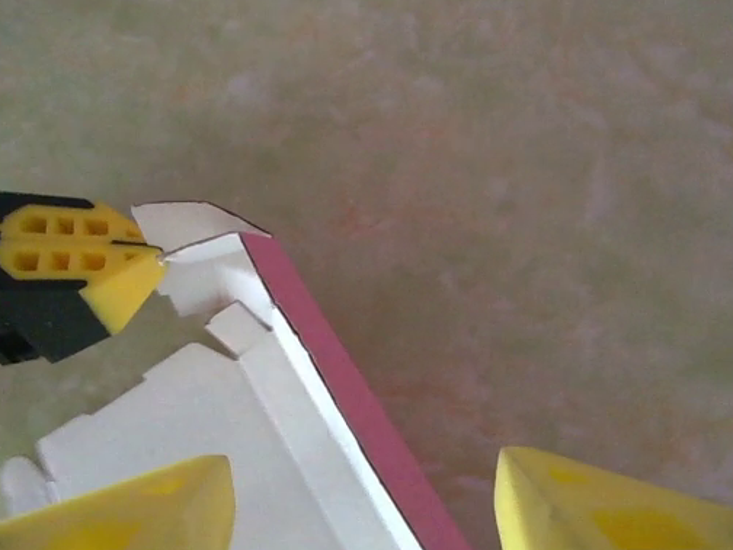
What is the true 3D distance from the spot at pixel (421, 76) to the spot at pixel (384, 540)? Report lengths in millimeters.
270 mm
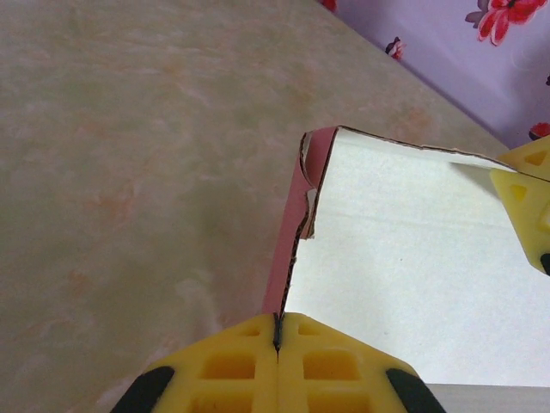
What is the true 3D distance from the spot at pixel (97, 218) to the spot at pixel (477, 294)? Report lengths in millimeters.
212 mm
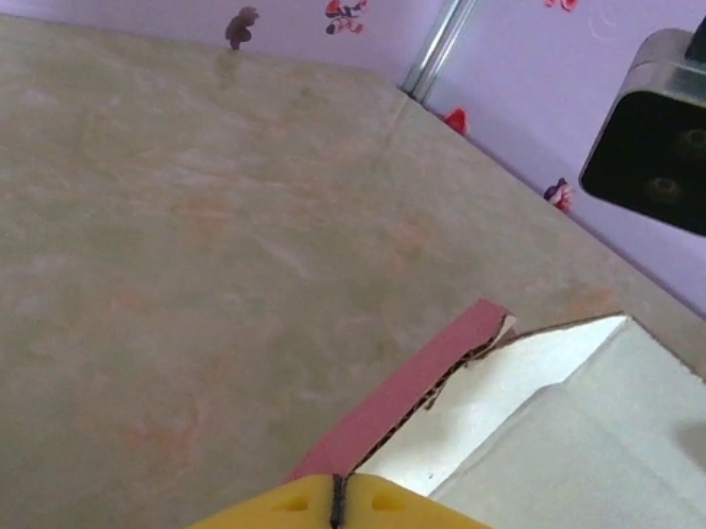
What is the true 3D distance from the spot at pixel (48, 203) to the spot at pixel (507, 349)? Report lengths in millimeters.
239 mm
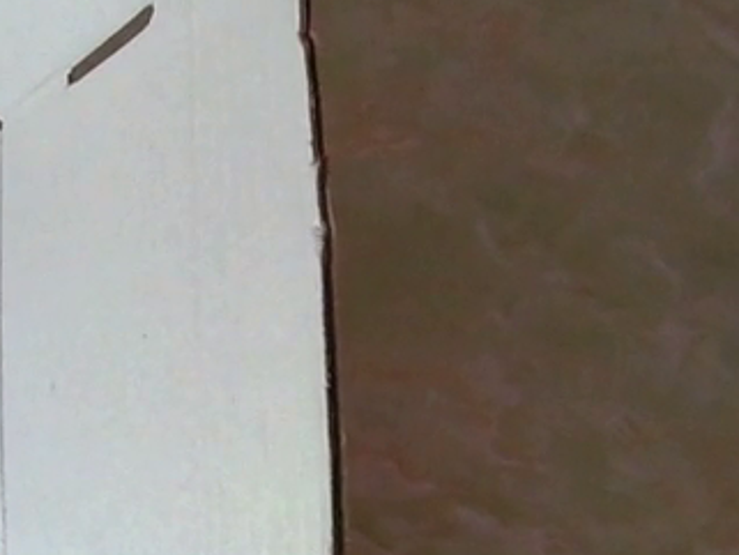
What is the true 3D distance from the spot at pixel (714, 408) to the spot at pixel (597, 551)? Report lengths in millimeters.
68 mm
